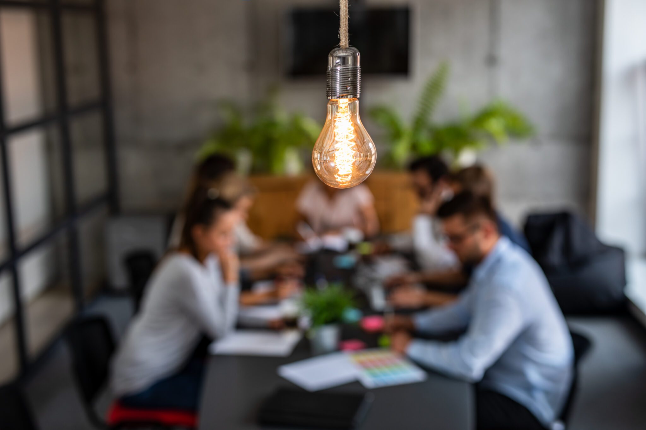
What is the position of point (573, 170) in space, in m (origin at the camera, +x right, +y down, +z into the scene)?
(2.62, -0.47, 7.21)

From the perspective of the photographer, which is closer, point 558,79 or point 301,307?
point 301,307

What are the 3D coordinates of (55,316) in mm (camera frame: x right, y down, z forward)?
(-2265, 859, 5844)

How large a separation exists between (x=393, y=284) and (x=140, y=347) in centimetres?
154

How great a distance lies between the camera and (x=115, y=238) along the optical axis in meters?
6.71

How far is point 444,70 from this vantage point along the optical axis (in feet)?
22.4

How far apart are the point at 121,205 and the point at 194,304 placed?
14.3ft

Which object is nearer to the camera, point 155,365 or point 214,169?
point 155,365

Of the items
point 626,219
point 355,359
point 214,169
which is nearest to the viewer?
point 355,359

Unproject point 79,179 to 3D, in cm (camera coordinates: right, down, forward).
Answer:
(-228, -33, 645)

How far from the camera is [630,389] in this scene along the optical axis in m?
4.61

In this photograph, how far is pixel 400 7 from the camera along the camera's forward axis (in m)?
6.86

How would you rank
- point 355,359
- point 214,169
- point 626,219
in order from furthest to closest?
point 626,219 → point 214,169 → point 355,359

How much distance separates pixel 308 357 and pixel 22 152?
375 cm

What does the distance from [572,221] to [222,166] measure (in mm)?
2844

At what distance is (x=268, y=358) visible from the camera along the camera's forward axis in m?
3.16

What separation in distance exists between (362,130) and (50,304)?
4.84 m

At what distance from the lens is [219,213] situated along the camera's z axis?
348 cm

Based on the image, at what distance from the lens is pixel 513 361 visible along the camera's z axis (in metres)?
3.19

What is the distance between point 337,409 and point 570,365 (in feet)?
4.00

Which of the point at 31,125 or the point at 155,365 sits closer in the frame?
the point at 155,365

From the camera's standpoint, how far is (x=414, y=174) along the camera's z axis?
198 inches

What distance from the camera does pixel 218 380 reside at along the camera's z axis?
9.69 feet
